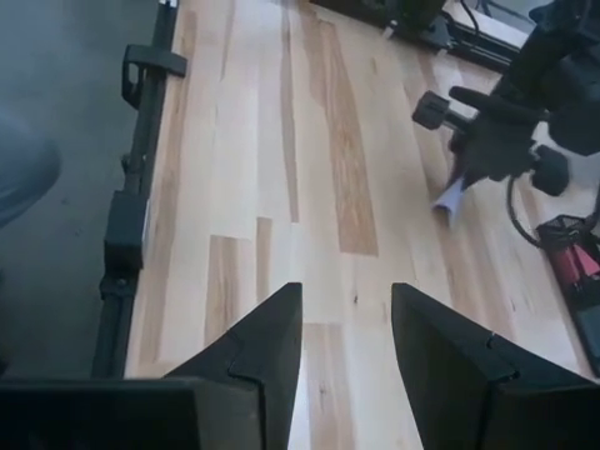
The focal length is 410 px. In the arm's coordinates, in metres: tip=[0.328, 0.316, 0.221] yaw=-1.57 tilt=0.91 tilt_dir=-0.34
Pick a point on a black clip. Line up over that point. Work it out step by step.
Black clip: pixel (145, 56)
Going straight down, the gripper lands at: (199, 385)
Gap right in the picture ~ -0.096 m
Gap up in the picture ~ 0.313 m
Picture right, in the arm's axes = (cos(yaw), sin(yaw)) = (cos(-1.57), sin(-1.57)) = (0.001, -1.000)
Picture up, in the arm's axes = (-sin(yaw), cos(yaw)) = (1.000, 0.001)
Move = gap right * picture right + gap up * picture up = -0.096 * (0.001, -1.000) + 0.313 * (1.000, 0.001) = (0.313, 0.096) m
New position = tip + move = (0.328, 0.316) + (0.313, 0.096) = (0.641, 0.412) m
Distance to move = sqrt(0.313**2 + 0.096**2) = 0.327 m
Lined up already (within 0.02 m)? 0.327 >= 0.02, so no
